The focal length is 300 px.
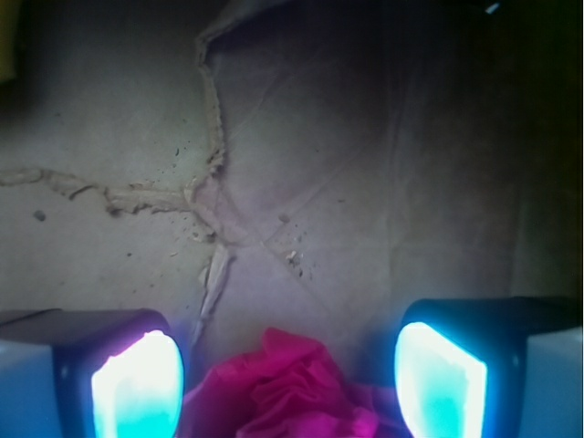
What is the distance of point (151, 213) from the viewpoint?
0.075 meters

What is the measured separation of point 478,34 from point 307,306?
0.278 feet

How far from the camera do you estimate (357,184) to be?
83 millimetres

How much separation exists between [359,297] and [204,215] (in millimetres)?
48

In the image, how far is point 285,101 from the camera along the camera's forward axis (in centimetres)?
7.9

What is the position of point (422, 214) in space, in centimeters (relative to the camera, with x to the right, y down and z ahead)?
(4.0, -0.2, 8.3)

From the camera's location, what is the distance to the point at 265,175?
7.9 centimetres

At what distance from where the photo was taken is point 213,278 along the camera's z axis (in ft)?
0.252

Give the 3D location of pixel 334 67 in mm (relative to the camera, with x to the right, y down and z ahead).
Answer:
(15, -42, 80)

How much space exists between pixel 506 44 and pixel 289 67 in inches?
2.19

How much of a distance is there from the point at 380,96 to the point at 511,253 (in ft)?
0.175

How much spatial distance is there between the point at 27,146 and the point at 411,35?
10.4cm

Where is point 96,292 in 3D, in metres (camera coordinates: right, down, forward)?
(-0.044, 0.017, 0.071)

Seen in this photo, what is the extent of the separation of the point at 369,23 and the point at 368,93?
2.0 cm

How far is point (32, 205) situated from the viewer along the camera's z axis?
0.224 ft

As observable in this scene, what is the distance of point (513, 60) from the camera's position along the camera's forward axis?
6.9 centimetres

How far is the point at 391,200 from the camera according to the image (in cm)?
8.4

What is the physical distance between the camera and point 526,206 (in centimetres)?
7.0
